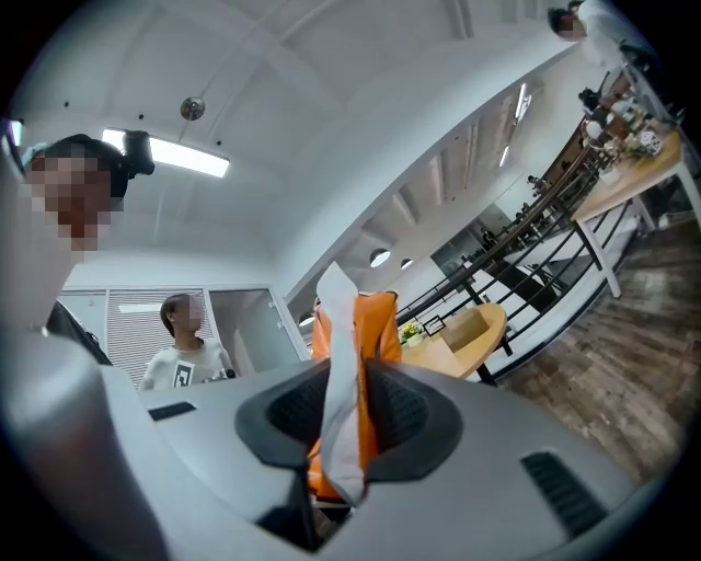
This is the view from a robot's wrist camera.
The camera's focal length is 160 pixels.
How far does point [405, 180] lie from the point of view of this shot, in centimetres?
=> Estimated at 141.8 cm.
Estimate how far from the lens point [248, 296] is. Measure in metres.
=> 1.847 m, roughly.
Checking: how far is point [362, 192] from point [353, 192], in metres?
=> 0.110 m or so.
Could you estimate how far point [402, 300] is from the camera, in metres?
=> The camera is 5.837 m from point [402, 300].
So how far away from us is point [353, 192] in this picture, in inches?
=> Roughly 63.4 in from the viewpoint.
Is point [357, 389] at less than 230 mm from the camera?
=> yes
